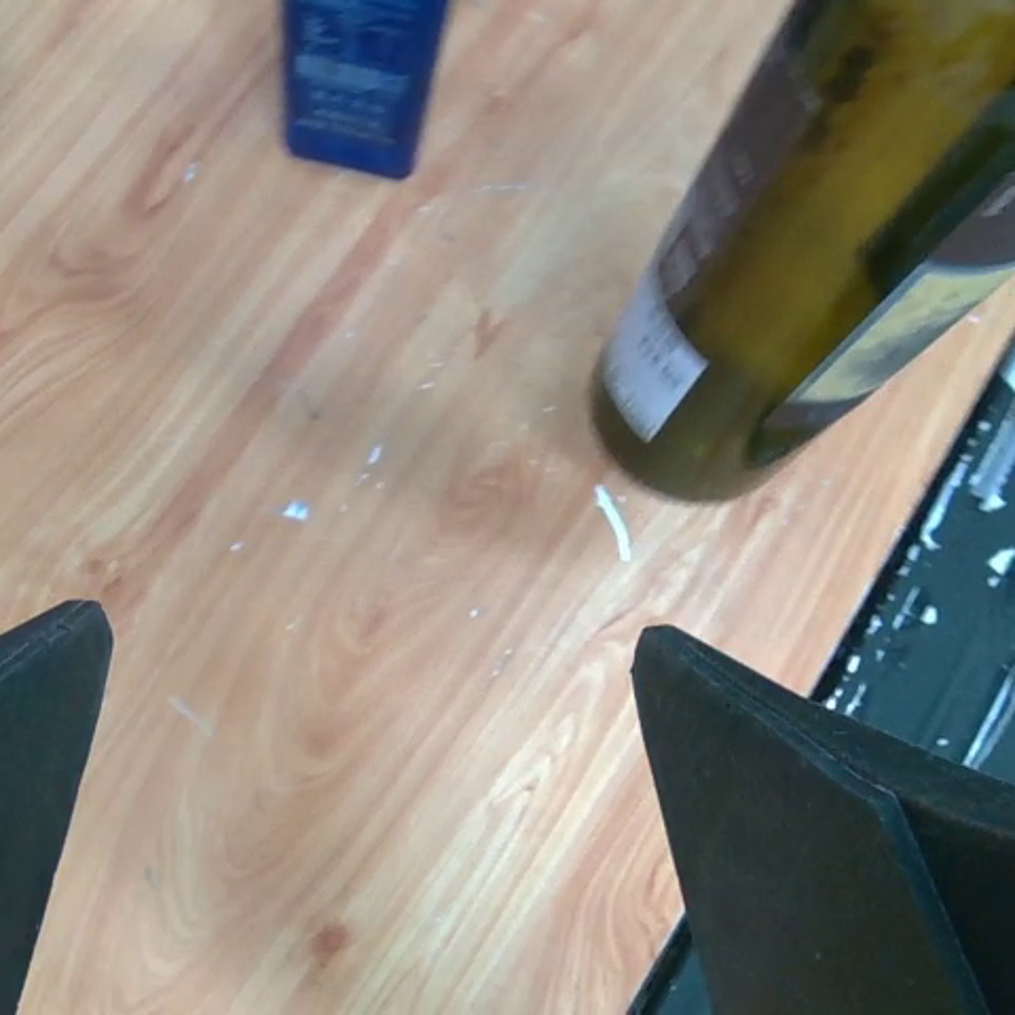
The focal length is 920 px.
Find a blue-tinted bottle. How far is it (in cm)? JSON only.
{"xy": [364, 43], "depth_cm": 32.4}
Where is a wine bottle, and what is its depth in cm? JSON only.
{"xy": [944, 121], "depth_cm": 16.7}
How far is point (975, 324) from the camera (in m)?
0.424
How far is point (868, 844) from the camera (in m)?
0.076
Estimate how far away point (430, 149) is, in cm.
41.5
